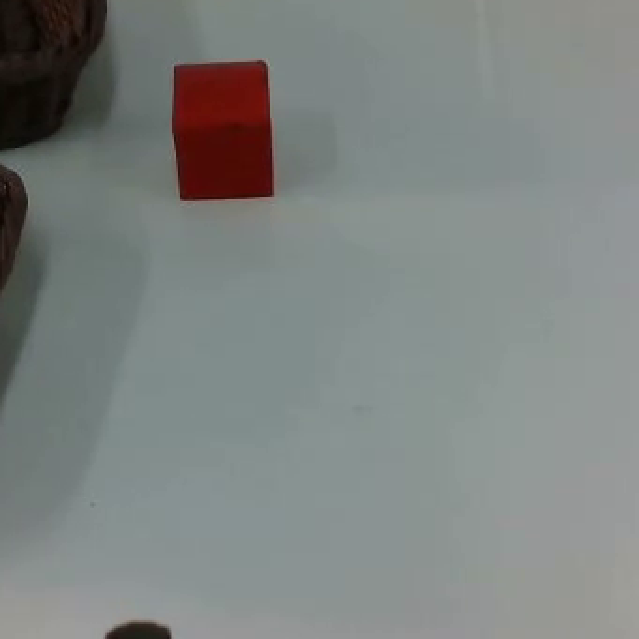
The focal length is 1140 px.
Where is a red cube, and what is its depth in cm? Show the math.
Pixel: (222, 132)
Opposite edges: (219, 63), (225, 198)
Size in the image = √((225 - 219)² + (198 - 63)²) = 135 px
Real size ≈ 6.7 cm
Distance = focal length × real size / size in the image = 1140 × 6.7 / 135 = 56.6 cm
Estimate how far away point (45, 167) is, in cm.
61.7
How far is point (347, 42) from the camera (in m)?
0.675
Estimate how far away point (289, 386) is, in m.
0.509
